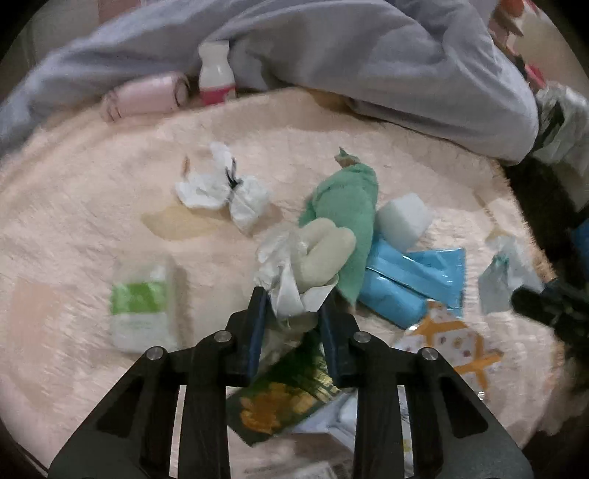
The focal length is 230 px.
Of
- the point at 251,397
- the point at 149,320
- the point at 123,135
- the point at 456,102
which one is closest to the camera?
the point at 251,397

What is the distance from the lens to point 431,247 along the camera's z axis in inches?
7.83

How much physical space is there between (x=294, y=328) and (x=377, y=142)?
25.0 cm

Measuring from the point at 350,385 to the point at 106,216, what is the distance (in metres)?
0.245

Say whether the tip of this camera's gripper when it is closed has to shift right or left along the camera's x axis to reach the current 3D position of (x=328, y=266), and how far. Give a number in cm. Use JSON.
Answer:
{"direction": "right", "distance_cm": 2.0}

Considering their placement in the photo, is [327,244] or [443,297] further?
[443,297]

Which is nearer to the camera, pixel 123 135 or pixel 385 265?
pixel 385 265

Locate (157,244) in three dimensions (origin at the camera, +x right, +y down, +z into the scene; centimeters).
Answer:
(-11.6, 0.3, 17.2)

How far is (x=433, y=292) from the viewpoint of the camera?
153 mm

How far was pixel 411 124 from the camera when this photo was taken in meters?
0.243

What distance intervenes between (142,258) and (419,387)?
0.194m

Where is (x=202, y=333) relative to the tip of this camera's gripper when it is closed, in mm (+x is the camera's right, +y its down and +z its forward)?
(-64, 32, 15)

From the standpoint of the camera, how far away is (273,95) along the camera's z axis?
246 millimetres

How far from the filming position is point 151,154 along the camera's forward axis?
208 mm

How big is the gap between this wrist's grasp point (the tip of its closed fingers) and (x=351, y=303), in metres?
0.038

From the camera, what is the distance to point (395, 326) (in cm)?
16.1

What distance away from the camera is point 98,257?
0.152 m

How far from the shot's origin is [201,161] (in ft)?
0.742

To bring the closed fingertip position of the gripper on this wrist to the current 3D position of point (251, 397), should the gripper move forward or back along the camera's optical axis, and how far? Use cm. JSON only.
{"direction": "back", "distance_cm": 3.2}

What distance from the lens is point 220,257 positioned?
6.97 inches

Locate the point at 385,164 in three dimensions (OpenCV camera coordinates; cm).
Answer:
(11.4, -9.2, 24.6)

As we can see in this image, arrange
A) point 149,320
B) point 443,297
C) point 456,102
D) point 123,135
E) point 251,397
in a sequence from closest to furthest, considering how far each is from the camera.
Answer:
point 251,397 → point 149,320 → point 443,297 → point 456,102 → point 123,135

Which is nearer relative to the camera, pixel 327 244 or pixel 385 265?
pixel 327 244

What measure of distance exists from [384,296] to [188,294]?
0.148 m

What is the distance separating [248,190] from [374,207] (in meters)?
0.102

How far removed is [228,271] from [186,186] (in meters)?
0.099

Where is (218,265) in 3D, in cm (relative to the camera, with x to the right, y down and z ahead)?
(-5.8, 2.0, 17.3)
